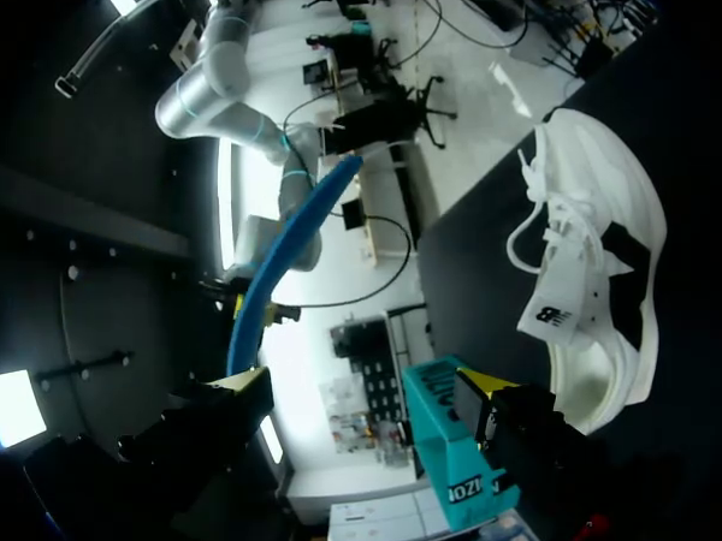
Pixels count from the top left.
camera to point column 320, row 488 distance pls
around 255.1 cm
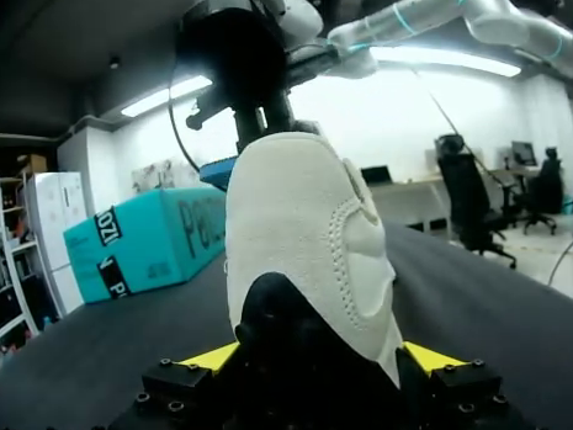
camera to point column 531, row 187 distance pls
around 226.6 cm
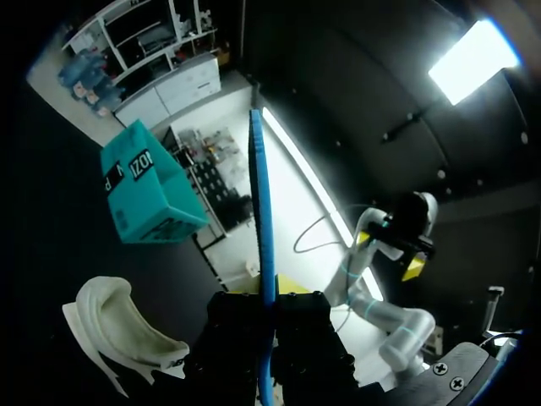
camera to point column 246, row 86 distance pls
around 303.0 cm
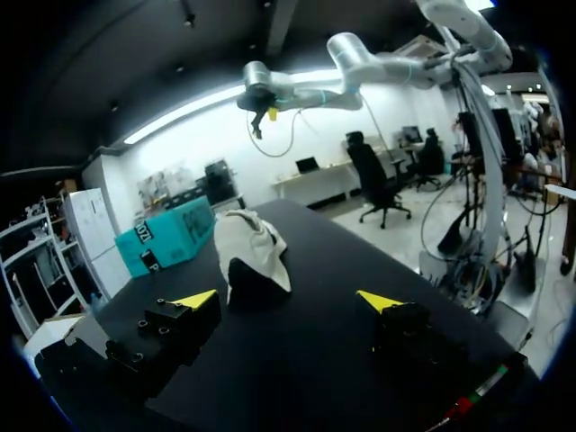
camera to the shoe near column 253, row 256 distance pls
around 21.8 cm
